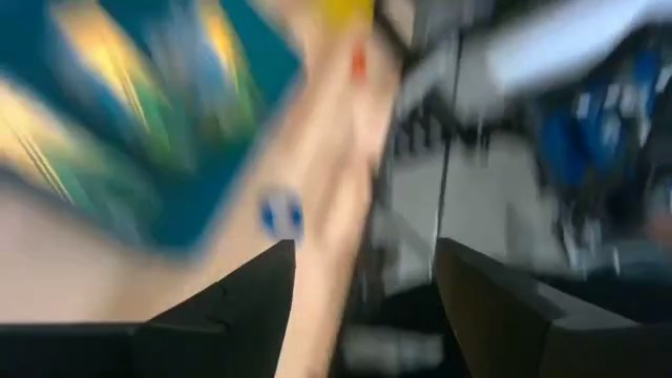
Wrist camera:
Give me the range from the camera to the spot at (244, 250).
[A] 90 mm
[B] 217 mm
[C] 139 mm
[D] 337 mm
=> [D]
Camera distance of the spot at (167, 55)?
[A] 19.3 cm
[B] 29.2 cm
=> [B]
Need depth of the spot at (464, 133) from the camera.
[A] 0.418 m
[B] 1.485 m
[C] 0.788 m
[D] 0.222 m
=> [C]
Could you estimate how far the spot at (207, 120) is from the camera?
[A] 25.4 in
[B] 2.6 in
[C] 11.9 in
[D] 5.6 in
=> [C]
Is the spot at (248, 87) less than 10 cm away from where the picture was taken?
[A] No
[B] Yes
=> [A]
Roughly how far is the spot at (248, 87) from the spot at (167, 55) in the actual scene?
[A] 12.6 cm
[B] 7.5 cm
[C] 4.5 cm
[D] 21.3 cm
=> [B]
